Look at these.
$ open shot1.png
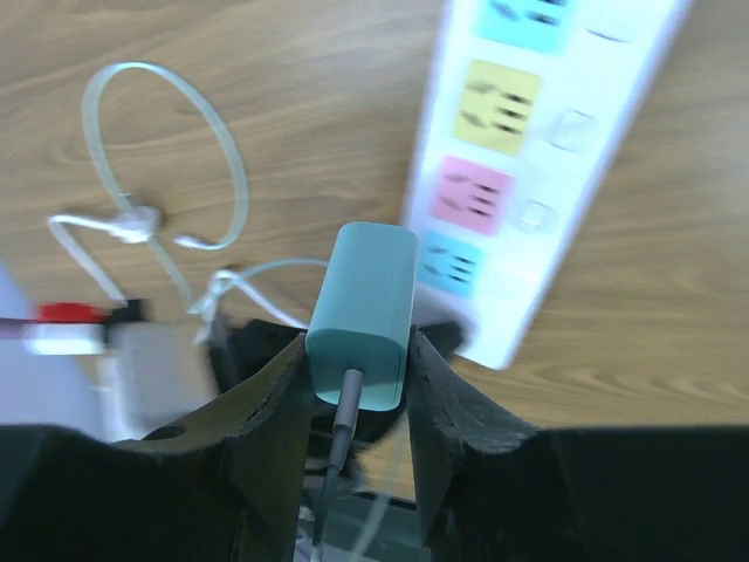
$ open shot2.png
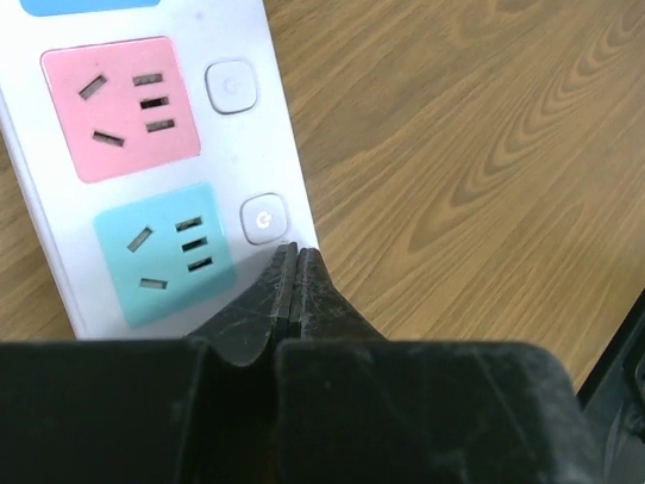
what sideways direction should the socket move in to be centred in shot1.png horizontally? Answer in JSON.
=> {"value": "left"}
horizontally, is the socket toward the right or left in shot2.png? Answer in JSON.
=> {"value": "left"}
